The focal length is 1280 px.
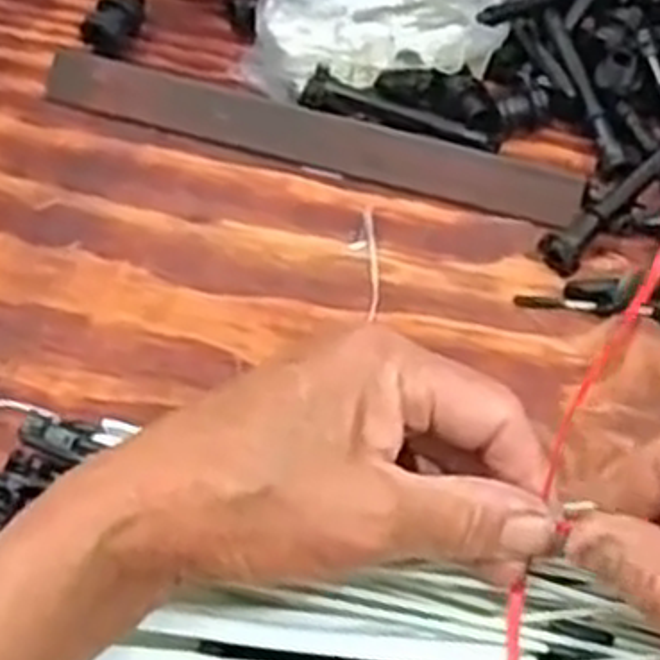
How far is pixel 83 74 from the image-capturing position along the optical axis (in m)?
0.65

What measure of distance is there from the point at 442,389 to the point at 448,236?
8.80 inches

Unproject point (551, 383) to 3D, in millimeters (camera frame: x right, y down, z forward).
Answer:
(94, 23, 539)

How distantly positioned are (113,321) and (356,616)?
8.65 inches

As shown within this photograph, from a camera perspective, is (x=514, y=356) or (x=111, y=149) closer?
(x=514, y=356)

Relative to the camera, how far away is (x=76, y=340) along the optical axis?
56.5 cm

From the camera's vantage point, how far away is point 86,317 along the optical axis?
0.57 meters

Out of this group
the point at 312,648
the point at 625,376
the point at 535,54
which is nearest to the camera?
the point at 312,648

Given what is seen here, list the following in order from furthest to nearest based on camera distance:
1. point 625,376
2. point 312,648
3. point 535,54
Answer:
1. point 535,54
2. point 625,376
3. point 312,648

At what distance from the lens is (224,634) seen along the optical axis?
0.39 m

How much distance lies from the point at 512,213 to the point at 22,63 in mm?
270

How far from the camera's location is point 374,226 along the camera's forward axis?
0.60 metres

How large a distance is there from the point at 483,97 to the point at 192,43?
0.550 ft

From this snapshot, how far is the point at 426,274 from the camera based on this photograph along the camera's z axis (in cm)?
58.0

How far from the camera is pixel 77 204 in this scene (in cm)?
61.4

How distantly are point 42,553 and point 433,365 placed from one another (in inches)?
4.74

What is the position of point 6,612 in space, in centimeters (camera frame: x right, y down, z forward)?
(-8.0, 7.0, 33.6)

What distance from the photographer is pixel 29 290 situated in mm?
584

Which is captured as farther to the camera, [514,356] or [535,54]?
[535,54]

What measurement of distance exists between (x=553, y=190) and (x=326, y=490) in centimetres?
29.7

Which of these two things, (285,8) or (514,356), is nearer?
(514,356)

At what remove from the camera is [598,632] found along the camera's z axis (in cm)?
39.6

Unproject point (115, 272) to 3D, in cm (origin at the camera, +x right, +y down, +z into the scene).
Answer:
(-9.5, -2.6, 58.8)
